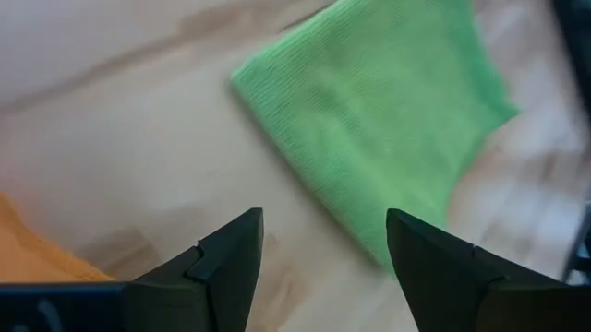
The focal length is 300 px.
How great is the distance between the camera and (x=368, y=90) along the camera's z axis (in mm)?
189

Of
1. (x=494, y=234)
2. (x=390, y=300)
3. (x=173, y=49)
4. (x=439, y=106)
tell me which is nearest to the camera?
(x=173, y=49)

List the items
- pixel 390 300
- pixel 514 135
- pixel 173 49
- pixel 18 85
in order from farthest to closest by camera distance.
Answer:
pixel 514 135
pixel 390 300
pixel 173 49
pixel 18 85

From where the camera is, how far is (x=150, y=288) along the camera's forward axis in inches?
1.56

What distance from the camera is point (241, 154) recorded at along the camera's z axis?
15.2 centimetres

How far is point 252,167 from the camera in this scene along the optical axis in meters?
0.154

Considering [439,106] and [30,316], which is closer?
[30,316]

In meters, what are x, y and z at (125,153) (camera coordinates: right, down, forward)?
(-0.072, -0.006, 0.124)

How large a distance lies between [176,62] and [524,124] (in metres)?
0.367

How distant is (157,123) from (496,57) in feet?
1.115

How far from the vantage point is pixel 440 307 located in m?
0.073

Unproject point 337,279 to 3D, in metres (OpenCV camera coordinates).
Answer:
(0.023, 0.065, 0.176)

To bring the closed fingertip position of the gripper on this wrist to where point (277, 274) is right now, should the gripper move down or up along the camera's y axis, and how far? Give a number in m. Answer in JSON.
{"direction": "down", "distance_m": 0.036}

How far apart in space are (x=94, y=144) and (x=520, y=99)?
1.317 feet

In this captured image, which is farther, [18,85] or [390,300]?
[390,300]

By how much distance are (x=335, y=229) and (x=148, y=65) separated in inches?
5.12

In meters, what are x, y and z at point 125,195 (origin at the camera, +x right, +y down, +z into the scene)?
(-0.072, 0.011, 0.123)

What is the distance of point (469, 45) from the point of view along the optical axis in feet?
0.773

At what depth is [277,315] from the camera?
154mm

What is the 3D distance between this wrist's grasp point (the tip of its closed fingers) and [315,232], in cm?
6.4

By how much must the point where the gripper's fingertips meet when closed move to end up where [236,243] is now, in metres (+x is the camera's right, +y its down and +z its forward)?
(-0.026, 0.000, -0.034)

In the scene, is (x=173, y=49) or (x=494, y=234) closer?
(x=173, y=49)

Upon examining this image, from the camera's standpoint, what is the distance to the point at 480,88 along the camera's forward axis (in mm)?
246

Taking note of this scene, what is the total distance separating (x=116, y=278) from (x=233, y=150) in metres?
0.073

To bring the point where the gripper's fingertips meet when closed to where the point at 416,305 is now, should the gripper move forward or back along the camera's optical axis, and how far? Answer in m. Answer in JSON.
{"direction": "back", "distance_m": 0.025}

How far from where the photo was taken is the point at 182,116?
13.8cm

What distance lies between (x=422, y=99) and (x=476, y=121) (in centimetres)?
6.8
